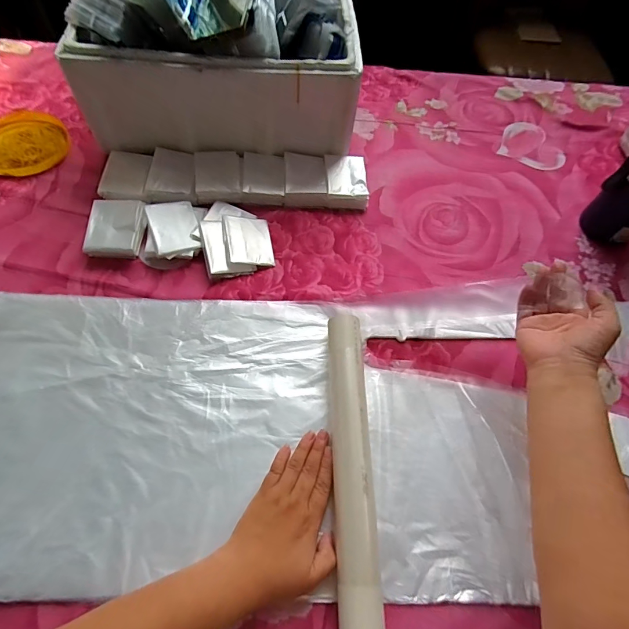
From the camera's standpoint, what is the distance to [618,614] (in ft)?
0.767

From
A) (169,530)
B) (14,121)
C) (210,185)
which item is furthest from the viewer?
(14,121)

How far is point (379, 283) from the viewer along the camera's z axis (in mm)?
520

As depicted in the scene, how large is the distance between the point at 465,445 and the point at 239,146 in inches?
20.62

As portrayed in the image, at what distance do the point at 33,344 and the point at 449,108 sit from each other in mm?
767

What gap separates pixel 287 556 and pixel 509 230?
52.3cm

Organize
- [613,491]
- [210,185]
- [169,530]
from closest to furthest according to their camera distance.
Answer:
[613,491]
[169,530]
[210,185]

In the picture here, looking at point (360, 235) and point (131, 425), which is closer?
point (131, 425)

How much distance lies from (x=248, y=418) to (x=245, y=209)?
308 mm

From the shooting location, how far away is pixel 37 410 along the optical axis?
410 mm

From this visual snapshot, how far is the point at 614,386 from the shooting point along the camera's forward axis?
46.0 centimetres

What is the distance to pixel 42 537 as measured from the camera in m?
0.358

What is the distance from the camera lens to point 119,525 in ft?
1.202

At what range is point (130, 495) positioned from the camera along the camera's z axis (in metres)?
0.378

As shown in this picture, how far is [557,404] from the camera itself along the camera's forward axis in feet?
1.069

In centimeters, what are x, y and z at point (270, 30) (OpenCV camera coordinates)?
(-5.7, -36.2, 48.2)

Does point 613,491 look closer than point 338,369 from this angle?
Yes

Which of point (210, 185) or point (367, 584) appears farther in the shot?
point (210, 185)

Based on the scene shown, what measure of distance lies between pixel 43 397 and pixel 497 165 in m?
0.735

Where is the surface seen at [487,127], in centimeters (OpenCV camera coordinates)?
(31.4, -33.9, 68.9)

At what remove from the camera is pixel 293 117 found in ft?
1.807

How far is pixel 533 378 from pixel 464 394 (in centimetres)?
10.0

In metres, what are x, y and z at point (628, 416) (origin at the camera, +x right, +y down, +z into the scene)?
(0.363, 0.118, 0.438)
